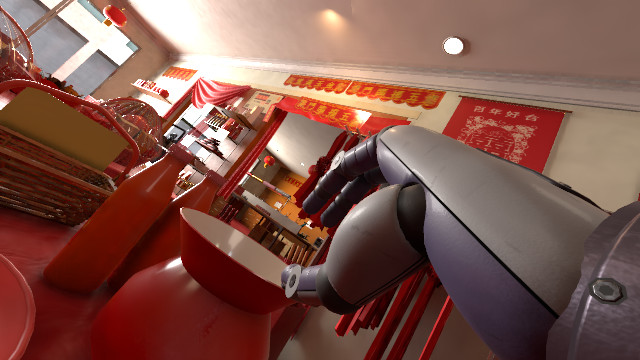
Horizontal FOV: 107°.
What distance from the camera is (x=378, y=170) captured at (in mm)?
169

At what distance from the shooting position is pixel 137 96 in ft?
17.888

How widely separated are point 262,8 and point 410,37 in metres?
1.751

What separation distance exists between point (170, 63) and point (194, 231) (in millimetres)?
7126

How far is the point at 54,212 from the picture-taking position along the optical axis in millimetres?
469

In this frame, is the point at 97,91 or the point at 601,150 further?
the point at 97,91

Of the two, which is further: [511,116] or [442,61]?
[442,61]

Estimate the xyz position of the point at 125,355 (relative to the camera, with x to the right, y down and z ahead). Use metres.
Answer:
(-0.165, 0.149, 0.204)

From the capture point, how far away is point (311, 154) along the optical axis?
626.7cm

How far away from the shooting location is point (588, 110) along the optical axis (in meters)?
1.541

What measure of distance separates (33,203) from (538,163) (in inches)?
85.58

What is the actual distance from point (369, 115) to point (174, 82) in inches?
184.27

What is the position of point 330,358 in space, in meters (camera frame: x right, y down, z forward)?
(0.063, 1.073, 1.443)

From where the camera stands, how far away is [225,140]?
3103mm

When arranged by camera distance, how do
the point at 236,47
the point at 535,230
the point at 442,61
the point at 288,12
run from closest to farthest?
the point at 535,230
the point at 442,61
the point at 288,12
the point at 236,47

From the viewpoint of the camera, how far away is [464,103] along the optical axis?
6.323ft

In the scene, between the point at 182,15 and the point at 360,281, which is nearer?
the point at 360,281

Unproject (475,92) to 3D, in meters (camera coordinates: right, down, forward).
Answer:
(1.251, -0.704, 1.931)

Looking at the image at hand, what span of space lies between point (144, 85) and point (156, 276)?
618.5 cm

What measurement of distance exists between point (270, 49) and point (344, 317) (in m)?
3.379

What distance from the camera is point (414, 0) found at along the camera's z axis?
1743 millimetres

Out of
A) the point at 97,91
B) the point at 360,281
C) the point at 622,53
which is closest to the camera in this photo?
the point at 360,281

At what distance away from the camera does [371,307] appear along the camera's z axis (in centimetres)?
113.5
